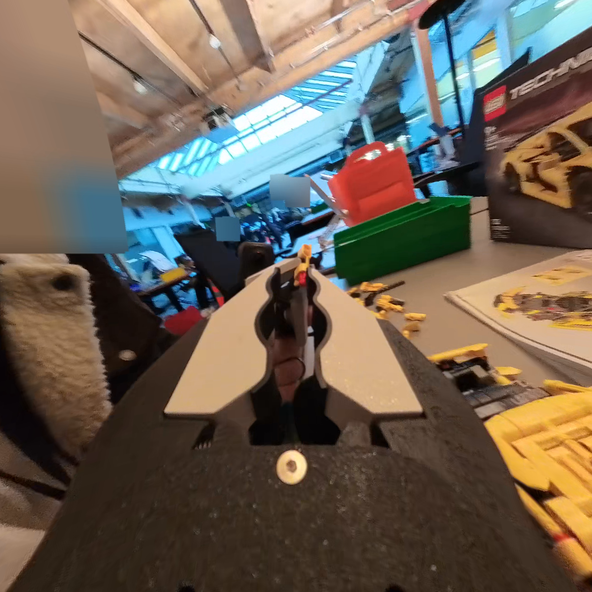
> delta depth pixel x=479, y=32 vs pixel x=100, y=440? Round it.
Close to 419 centimetres.
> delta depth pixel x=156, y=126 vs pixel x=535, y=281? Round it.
Close to 425 centimetres.
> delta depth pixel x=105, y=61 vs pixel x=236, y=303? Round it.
Close to 302 centimetres.
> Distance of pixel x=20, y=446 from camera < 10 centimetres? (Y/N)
N
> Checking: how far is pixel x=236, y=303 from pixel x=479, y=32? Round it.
It's about 689 centimetres.
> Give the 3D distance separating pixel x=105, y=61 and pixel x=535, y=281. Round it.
They're about 487 centimetres apart.
